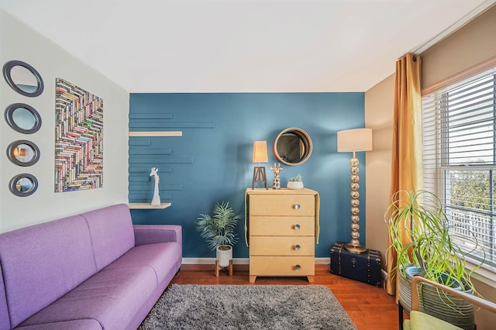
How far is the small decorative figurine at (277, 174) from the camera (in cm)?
267.2
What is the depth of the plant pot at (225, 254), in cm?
251.0
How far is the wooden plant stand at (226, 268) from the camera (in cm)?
251.2
